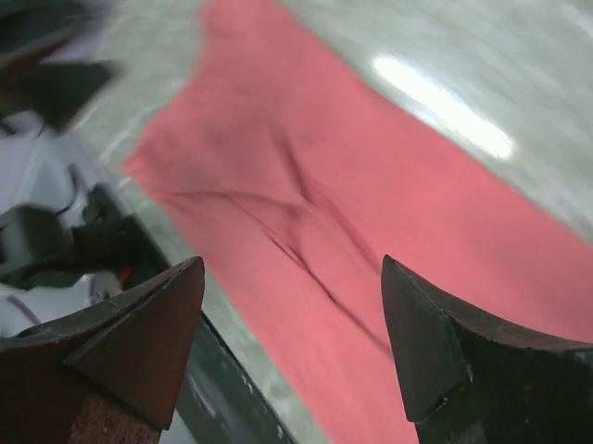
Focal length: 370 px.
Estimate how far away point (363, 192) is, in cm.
31.6
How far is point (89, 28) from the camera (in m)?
0.218
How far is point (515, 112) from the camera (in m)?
0.255
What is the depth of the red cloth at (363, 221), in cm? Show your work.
Physical span ≈ 25.9 cm
Opposite edges: (265, 348), (433, 131)
Span in the image = sqrt((433 - 265)^2 + (348 - 131)^2) = 274 px
Distance = focal length * physical span / span in the image = 370 * 25.9 / 274 = 35.0 cm
